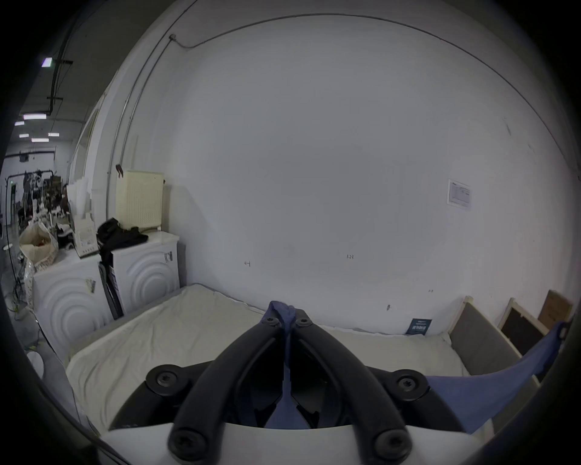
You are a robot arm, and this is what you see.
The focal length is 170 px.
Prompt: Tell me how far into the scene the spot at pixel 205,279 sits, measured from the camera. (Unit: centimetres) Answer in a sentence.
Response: It's about 126.4 cm away.

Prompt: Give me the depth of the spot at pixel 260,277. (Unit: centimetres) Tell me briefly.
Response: Roughly 111.8 cm.

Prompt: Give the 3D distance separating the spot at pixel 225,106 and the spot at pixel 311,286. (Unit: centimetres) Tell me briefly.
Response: roughly 144.4 cm

